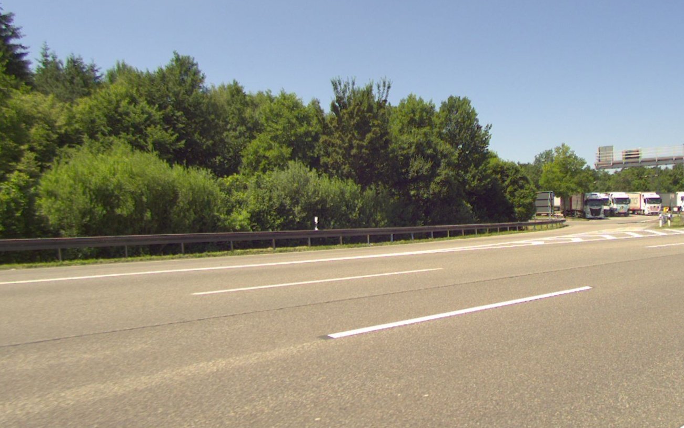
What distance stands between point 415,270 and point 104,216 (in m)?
15.8

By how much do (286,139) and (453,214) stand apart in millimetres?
14399

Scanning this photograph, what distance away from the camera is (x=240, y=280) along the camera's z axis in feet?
34.7

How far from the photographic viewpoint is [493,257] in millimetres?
15441

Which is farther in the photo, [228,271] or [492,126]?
[492,126]

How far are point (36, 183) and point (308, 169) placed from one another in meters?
13.9

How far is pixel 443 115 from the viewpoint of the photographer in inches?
1736

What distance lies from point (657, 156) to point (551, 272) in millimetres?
48333

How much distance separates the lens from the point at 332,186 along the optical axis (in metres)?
32.0

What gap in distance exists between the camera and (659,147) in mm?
50728

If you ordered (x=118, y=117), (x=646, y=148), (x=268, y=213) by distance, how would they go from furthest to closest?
(x=646, y=148) > (x=118, y=117) > (x=268, y=213)

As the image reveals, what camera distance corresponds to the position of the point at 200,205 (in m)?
26.3

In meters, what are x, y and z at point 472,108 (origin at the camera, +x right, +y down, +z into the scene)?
(11.50, -8.95, 45.31)

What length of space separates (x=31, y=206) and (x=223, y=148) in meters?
23.6

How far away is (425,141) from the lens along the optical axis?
38.9m

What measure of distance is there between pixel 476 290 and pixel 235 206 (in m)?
20.8

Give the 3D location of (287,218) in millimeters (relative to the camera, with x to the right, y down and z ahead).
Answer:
(-2991, 221, 28779)

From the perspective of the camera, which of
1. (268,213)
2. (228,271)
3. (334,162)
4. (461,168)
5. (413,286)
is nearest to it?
(413,286)

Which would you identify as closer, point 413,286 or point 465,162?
point 413,286

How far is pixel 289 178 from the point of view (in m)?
29.3

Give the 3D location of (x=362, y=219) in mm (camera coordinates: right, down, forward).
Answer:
(1318, 341, 32695)

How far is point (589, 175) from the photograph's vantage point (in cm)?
7516

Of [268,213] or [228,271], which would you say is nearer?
[228,271]
